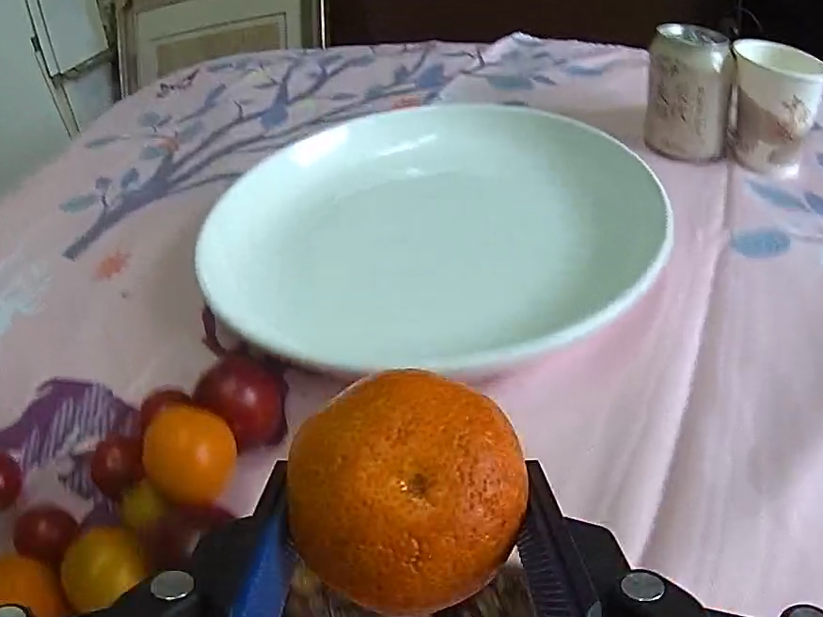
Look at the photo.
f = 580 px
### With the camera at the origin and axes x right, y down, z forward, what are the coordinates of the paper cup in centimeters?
(23.8, -16.0, 29.2)

